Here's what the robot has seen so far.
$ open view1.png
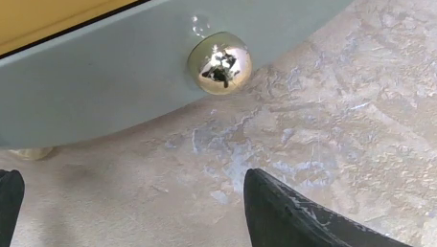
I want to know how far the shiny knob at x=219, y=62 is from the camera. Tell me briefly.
Approximately 5.8 in.
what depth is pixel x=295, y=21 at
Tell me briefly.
Depth: 6.8 in.
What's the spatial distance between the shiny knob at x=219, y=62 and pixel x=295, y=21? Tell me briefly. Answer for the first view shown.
Roughly 1.7 in.
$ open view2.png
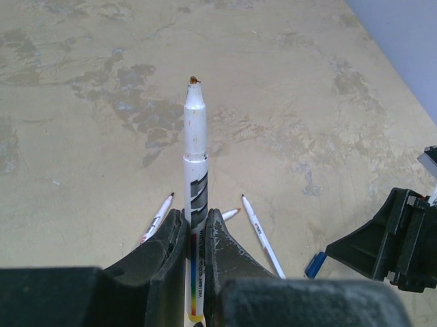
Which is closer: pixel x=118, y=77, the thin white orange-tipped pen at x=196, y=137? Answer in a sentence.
That's the thin white orange-tipped pen at x=196, y=137.
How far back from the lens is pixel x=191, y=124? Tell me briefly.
Close to 4.2 in.
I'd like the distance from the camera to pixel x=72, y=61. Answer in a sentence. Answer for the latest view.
It's roughly 16.7 in from the lens.
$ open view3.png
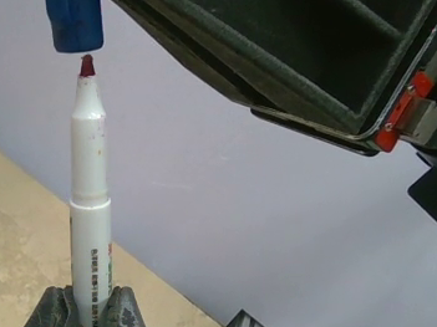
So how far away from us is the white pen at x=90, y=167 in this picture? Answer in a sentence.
I'd estimate 4.6 in.
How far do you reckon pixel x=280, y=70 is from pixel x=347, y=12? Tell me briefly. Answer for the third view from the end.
approx 2.3 in
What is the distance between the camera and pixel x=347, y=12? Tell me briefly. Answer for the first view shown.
About 9.8 in from the camera.
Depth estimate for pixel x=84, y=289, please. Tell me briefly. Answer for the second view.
Around 1.2 in.
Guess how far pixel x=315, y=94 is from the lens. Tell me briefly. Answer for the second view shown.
Approximately 21.1 in.
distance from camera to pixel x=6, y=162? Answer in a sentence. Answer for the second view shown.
It's about 13.6 in away.
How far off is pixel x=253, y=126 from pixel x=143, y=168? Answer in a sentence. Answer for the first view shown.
The distance is about 2.3 in.
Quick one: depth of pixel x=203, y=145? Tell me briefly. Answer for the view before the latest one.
Around 4.4 in.
